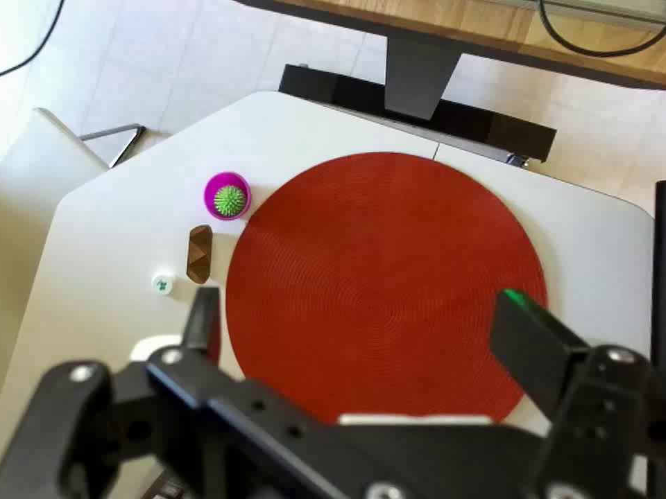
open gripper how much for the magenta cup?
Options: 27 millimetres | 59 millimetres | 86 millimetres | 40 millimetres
59 millimetres

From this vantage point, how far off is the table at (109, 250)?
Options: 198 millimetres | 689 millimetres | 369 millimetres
689 millimetres

